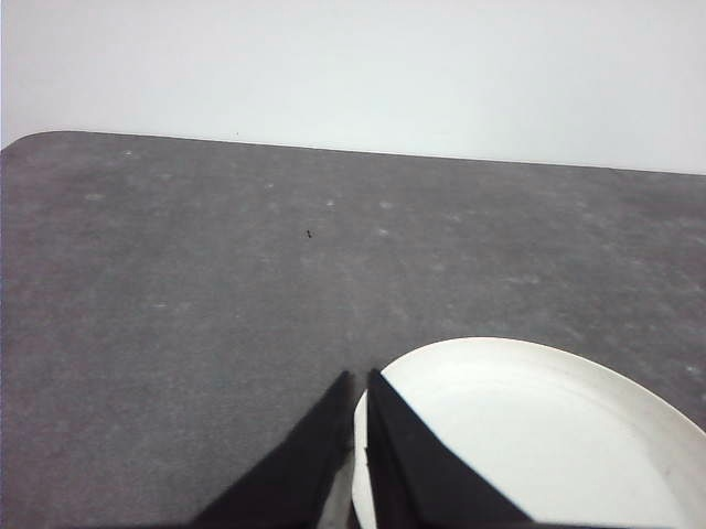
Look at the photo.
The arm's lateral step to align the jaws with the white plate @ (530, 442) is 96 mm to the right.
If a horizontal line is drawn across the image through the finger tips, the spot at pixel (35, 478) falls below it.
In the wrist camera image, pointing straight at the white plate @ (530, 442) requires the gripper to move down.
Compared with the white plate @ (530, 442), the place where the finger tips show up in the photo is higher.
